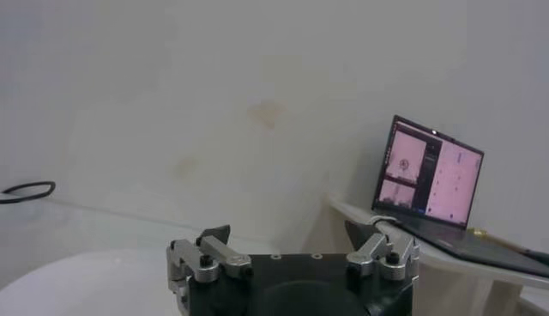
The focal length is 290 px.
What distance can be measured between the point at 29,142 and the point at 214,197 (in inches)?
15.80

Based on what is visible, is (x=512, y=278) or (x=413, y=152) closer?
(x=512, y=278)

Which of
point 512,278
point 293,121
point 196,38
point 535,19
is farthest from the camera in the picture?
point 535,19

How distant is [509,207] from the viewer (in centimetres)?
95.5

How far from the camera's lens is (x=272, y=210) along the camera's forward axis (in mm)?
744

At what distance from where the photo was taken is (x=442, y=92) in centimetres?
83.0

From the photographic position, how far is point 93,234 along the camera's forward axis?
523 mm

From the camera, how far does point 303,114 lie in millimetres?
731

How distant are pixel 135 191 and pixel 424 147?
29.01 inches

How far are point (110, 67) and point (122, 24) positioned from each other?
9.5cm

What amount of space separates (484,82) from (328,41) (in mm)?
527

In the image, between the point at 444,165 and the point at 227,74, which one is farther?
the point at 444,165

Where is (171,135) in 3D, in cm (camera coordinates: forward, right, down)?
(65.9, -24.5, -6.0)

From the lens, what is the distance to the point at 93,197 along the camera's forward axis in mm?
636

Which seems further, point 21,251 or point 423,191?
point 423,191

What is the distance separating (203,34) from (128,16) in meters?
0.160

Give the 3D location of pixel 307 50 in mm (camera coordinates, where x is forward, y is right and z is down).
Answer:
(713, 75, -278)

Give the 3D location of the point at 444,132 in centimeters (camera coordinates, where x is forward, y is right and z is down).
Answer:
(85.1, 50.3, -8.6)

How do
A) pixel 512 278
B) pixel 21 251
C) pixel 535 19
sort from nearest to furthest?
pixel 21 251
pixel 512 278
pixel 535 19

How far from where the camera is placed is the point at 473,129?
2.871 feet

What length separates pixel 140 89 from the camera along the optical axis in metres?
0.632

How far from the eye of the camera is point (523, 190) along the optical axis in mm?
961

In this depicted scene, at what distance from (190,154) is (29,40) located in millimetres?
389
